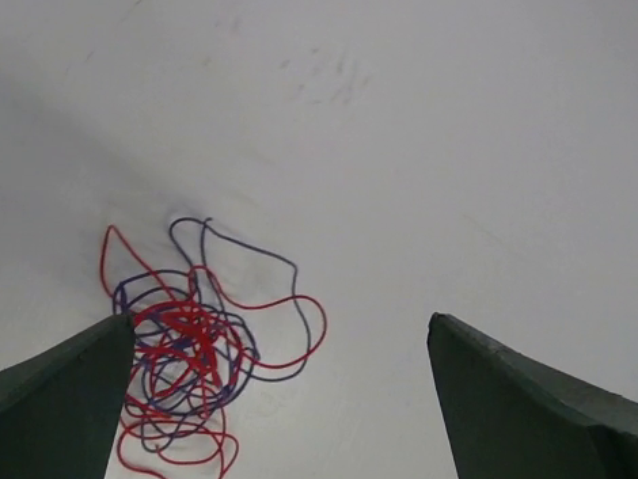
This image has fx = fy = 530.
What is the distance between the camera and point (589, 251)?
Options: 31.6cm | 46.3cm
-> 46.3cm
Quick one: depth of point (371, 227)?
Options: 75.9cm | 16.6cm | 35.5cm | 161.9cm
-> 35.5cm
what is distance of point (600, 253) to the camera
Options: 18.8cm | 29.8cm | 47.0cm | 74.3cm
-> 47.0cm
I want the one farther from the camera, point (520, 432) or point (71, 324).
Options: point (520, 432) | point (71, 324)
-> point (71, 324)
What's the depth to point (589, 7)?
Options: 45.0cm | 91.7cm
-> 45.0cm
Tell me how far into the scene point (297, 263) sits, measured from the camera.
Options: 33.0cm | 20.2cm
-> 33.0cm
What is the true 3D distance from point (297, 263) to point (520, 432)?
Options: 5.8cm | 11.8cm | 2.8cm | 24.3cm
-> 24.3cm
